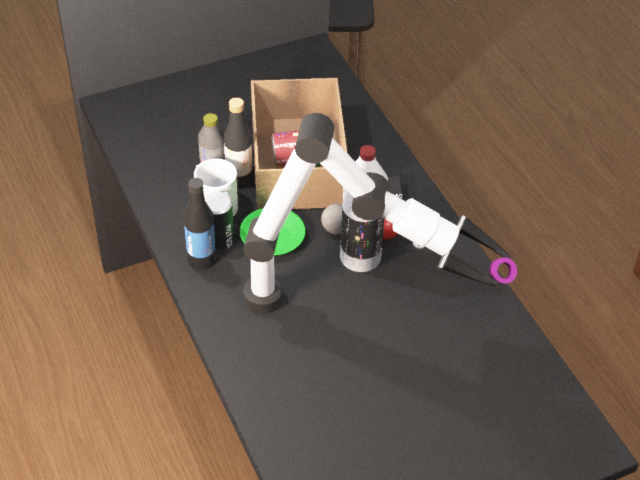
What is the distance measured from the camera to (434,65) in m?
3.992

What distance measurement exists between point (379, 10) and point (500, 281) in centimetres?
213.0

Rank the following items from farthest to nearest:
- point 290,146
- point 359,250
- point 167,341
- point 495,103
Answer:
1. point 495,103
2. point 167,341
3. point 290,146
4. point 359,250

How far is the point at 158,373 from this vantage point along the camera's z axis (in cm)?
311.3

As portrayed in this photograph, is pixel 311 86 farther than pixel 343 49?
No

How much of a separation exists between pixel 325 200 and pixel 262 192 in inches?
5.61

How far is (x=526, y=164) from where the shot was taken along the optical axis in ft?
12.063

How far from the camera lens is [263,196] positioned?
2.595 metres

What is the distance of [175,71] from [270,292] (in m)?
0.784

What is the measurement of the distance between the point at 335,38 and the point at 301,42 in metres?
1.071

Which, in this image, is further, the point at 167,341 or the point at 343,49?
the point at 343,49

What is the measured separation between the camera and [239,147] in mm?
2575

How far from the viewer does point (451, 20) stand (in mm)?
4160

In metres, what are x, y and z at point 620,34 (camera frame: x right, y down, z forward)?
(1.046, -0.715, 4.127)

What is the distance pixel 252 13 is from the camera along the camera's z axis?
2.912m

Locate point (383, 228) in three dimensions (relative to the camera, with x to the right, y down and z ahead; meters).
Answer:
(0.132, -0.024, 2.460)

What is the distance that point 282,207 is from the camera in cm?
221.0
